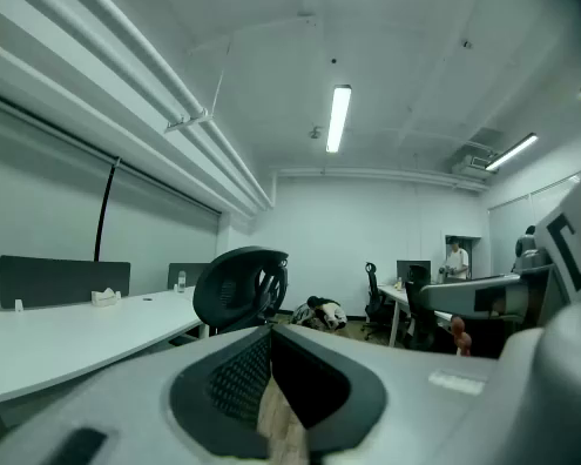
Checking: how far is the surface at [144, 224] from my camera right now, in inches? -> 49.8 inches
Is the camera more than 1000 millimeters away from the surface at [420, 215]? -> Yep
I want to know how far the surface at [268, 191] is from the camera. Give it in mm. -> 3257 millimeters
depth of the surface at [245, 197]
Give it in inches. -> 106.1 inches
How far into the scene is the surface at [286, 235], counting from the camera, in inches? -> 126.2 inches
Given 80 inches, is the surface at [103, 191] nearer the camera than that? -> Yep
